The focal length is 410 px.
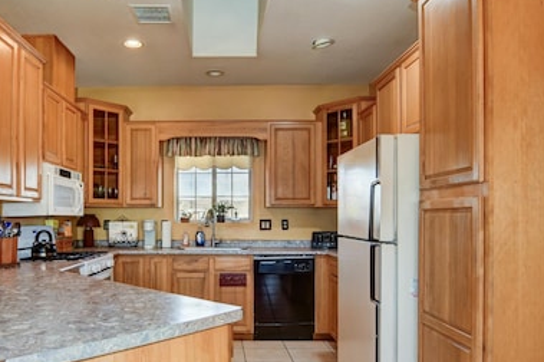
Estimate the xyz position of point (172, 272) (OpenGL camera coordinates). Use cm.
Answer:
(-101, -92, -397)

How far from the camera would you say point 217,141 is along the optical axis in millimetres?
4521

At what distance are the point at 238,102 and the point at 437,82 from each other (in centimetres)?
298

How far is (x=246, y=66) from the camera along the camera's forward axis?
13.4 feet

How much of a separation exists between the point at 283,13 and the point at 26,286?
244 cm

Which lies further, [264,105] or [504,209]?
[264,105]

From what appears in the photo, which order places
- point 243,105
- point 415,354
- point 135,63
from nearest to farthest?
1. point 415,354
2. point 135,63
3. point 243,105

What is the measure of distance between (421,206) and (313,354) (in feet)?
6.81

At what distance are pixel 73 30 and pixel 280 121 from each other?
228 cm

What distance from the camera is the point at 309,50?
12.3 ft

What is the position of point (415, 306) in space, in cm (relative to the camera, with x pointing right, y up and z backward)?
(78, -70, -237)

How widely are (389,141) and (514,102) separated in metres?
0.74

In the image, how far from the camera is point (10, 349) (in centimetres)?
94

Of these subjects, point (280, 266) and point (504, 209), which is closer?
point (504, 209)

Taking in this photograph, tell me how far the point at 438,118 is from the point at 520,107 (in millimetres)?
382

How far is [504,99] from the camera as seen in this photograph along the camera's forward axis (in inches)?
67.3

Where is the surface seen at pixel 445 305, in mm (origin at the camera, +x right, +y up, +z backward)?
(779, -573, -1970)

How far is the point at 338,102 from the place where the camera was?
443cm

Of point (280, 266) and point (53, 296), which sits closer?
point (53, 296)

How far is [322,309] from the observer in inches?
161

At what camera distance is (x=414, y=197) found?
2.38 metres

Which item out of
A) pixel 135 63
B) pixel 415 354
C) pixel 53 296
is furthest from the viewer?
pixel 135 63

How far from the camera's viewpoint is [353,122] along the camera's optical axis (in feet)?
14.2
